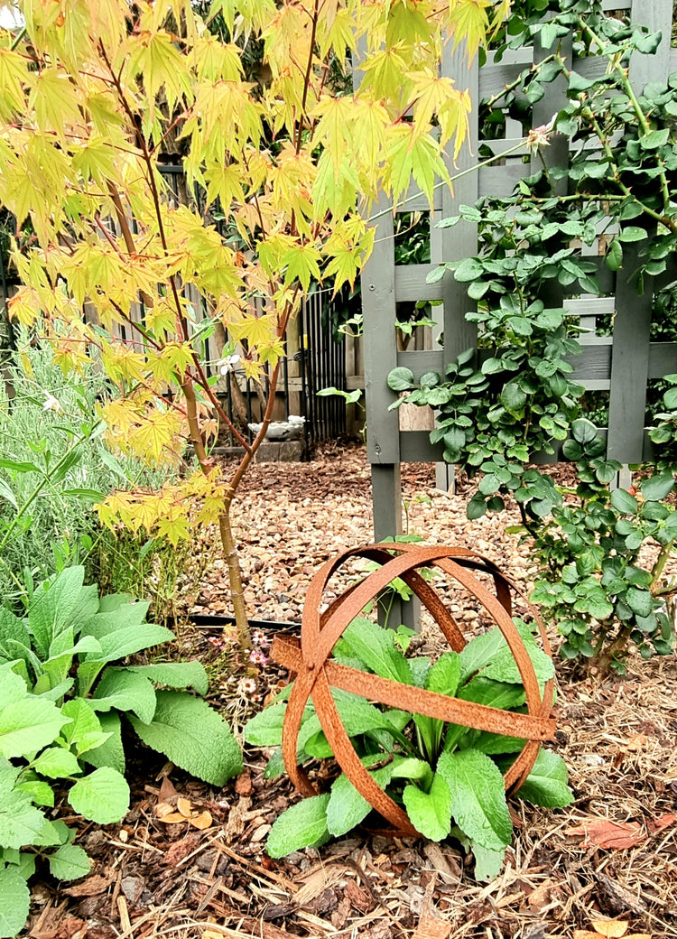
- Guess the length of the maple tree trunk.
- About 25.9 cm
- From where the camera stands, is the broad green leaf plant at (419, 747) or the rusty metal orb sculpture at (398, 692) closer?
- The rusty metal orb sculpture
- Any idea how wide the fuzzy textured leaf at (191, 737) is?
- About 9.6 cm
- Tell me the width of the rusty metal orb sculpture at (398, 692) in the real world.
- About 35.5 cm
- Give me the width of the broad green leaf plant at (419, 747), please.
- About 39.8 cm
